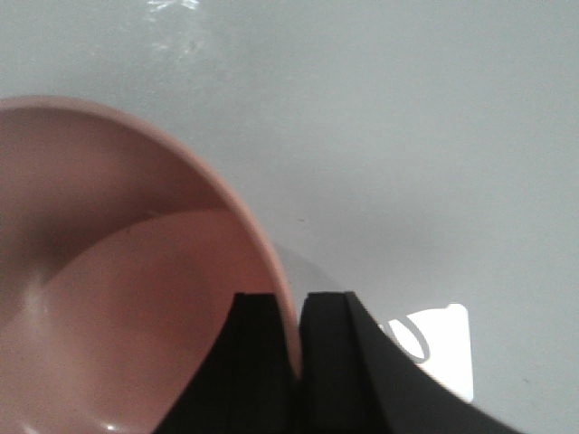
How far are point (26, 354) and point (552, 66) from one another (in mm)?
232

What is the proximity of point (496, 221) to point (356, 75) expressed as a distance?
0.09m

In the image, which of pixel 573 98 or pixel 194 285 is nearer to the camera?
pixel 194 285

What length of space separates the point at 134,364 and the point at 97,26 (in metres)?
0.14

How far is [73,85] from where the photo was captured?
0.20 metres

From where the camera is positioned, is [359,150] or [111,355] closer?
[111,355]

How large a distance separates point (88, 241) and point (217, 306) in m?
0.06

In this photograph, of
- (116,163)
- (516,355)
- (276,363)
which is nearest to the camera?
(276,363)

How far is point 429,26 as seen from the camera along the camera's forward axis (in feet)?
0.63

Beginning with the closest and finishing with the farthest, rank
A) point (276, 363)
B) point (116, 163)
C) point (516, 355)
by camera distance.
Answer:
point (276, 363)
point (116, 163)
point (516, 355)

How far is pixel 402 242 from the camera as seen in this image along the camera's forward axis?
0.623ft

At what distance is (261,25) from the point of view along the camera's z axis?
19.4 centimetres

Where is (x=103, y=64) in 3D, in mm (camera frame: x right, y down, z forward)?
(-80, -62, 197)

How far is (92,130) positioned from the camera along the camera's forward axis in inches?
5.47

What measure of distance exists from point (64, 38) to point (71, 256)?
3.97 inches

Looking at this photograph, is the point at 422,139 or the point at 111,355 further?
the point at 422,139

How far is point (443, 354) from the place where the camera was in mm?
187

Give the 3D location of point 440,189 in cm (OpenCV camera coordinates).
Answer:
(6.5, -0.7, 18.9)

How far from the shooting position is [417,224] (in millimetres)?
190

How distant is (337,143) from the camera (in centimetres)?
19.1

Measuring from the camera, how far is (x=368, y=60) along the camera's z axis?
0.19m

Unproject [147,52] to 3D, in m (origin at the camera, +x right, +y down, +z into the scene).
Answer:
(-0.060, -0.067, 0.195)

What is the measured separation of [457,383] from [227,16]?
0.602 ft
